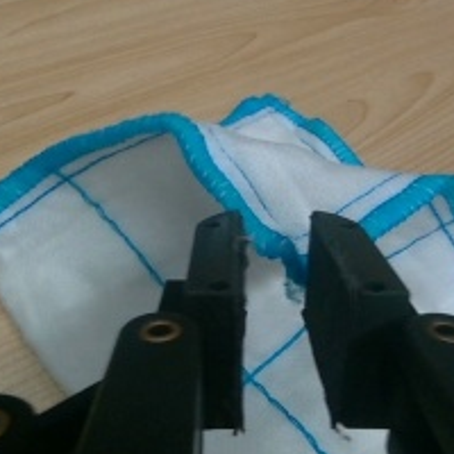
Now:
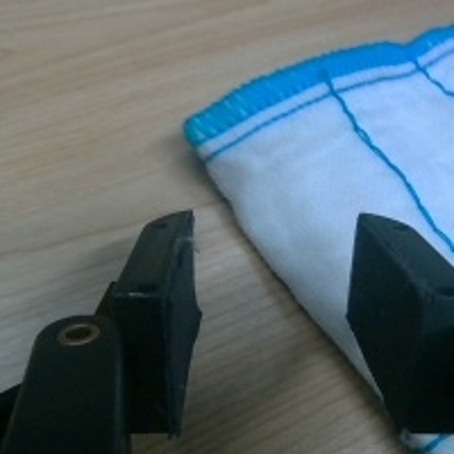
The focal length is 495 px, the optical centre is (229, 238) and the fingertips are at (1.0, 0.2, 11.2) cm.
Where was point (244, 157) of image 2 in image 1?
out of view
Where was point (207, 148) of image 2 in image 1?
out of view
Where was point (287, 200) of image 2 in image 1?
[34, 280]
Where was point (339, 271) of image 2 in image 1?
[73, 336]
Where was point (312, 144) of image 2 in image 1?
[52, 229]
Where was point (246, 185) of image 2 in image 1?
out of view
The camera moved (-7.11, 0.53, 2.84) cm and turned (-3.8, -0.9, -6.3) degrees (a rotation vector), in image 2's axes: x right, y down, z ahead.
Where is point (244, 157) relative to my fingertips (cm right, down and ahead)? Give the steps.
Match in image 1: out of view, so can't triangulate
Estimated depth ≈ 12.4 cm
Right of the camera = (x - centre x) × depth / focal length = (244 - 229) × 12.4 / 495 = 0.4 cm
Down from the camera = (y - centre y) × depth / focal length = (157 - 238) × 12.4 / 495 = -2.0 cm
From the fingertips = (right, down, depth) - fingertips = (0.4, -2.0, 12.4) - (1.0, 0.2, 11.2) = (-0.6, -2.2, 1.2) cm
Is that point where the fingertips would close? no
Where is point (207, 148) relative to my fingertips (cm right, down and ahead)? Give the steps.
Match in image 1: out of view, so can't triangulate
Estimated depth ≈ 12.4 cm
Right of the camera = (x - centre x) × depth / focal length = (207 - 229) × 12.4 / 495 = -0.6 cm
Down from the camera = (y - centre y) × depth / focal length = (148 - 238) × 12.4 / 495 = -2.3 cm
From the fingertips = (right, down, depth) - fingertips = (-0.6, -2.3, 12.4) - (1.0, 0.2, 11.2) = (-1.6, -2.5, 1.2) cm
Is that point where the fingertips would close? no
